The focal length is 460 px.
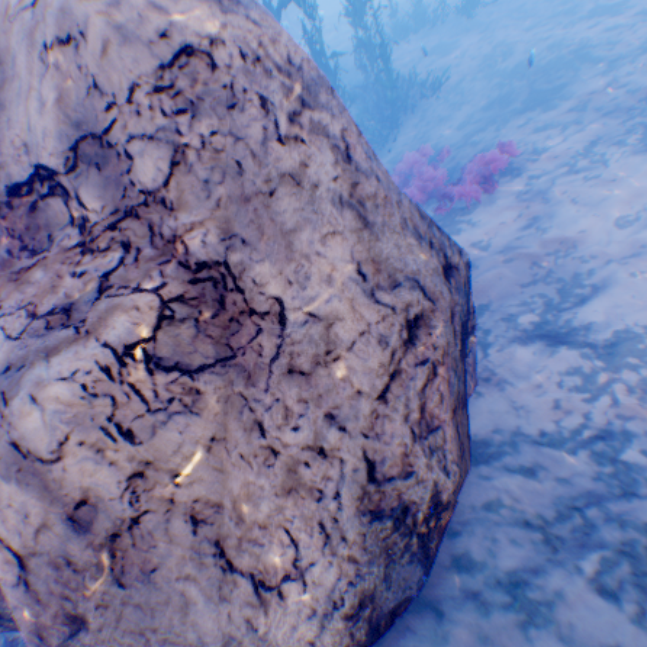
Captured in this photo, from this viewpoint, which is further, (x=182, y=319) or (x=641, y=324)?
(x=641, y=324)

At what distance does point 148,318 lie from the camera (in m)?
2.88

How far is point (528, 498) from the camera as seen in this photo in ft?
14.8

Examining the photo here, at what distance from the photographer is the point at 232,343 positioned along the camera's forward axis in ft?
10.3

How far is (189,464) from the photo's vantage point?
3.01 meters

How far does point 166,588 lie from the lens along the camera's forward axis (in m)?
2.91

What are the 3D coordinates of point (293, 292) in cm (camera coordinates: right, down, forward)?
(-21, -20, 302)

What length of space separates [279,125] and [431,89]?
51.1 feet

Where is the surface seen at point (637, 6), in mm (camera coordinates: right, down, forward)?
(8991, -9175, 14618)

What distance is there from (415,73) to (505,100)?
220 inches

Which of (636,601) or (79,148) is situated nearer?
(79,148)

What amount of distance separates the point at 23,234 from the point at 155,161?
1508 millimetres

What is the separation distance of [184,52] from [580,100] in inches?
465

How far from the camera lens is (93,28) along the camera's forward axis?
2.84 metres

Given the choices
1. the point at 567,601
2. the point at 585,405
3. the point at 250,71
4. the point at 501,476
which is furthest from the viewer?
the point at 585,405

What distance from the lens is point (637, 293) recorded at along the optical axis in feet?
22.9

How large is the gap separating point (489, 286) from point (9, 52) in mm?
7029

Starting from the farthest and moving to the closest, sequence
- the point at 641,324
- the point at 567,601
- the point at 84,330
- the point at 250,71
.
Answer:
the point at 641,324
the point at 567,601
the point at 250,71
the point at 84,330

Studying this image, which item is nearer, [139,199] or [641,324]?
[139,199]

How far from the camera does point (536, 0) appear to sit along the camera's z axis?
18.5m

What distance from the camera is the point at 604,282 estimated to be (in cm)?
733

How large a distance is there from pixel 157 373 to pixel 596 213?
828cm

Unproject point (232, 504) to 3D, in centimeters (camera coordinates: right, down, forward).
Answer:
(-63, 123, 308)
